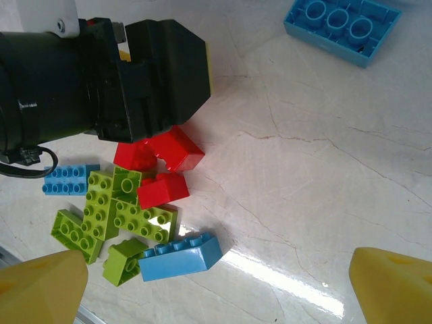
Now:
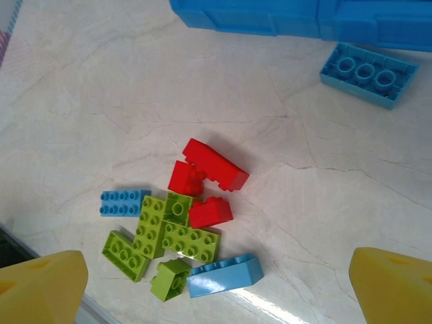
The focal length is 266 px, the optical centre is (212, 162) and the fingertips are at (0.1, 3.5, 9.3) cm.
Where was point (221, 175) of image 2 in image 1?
[169, 154]
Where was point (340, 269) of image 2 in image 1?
[301, 248]
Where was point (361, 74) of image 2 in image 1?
[333, 22]
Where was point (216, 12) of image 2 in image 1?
out of view
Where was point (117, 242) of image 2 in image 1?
[67, 222]
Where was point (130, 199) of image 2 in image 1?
[74, 176]
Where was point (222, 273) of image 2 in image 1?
[176, 257]
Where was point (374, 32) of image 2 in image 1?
out of view
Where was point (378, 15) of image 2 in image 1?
out of view
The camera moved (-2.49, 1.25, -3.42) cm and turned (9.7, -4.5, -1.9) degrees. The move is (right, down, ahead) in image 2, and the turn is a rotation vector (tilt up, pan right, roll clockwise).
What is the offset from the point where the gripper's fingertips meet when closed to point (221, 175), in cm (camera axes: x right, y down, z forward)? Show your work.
In image 1: (169, 154)
Lens distortion: small
Corrected for the turn = (169, 154) rotated by (-9.7, 4.5, 1.9) degrees = (190, 198)
Shift in x = 190 - 221 = -31 px
Pixels from centre = 190 - 212 = -22 px
Depth = (focal length * move right - pixels from centre * move ahead) / shift = (266 * (-2.49) - (-22) * (-3.42)) / (-31) = (-662.34 - 75.24) / (-31) = -737.58 / (-31) = 23.8 cm
Right of the camera = (x - centre x) * depth / focal length = (221 - 212) * 23.8 / 266 = 0.8 cm
Down from the camera = (y - centre y) * depth / focal length = (175 - 162) * 23.8 / 266 = 1.2 cm
Offset = (right, down, depth) - fingertips = (0.8, 1.2, 23.8) - (0.1, 3.5, 9.3) = (0.7, -2.3, 14.5) cm
Between the fingers? no
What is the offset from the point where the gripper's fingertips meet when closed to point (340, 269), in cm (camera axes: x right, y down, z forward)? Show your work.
In image 1: (301, 248)
Lens distortion: small
Corrected for the turn = (301, 248) rotated by (-9.7, 4.5, 1.9) degrees = (329, 309)
Shift in y = 309 - 269 = 40 px
Pixels from centre = 309 - 162 = 147 px
Depth = (focal length * move down - pixels from centre * move ahead) / shift = (266 * 1.25 - 147 * (-3.42)) / 40 = (332.5 - (-502.74)) / 40 = 835.24 / 40 = 20.9 cm
Right of the camera = (x - centre x) * depth / focal length = (340 - 212) * 20.9 / 266 = 10.1 cm
Down from the camera = (y - centre y) * depth / focal length = (269 - 162) * 20.9 / 266 = 8.4 cm
Offset = (right, down, depth) - fingertips = (10.1, 8.4, 20.9) - (0.1, 3.5, 9.3) = (10.0, 4.9, 11.6) cm
Between the fingers? no
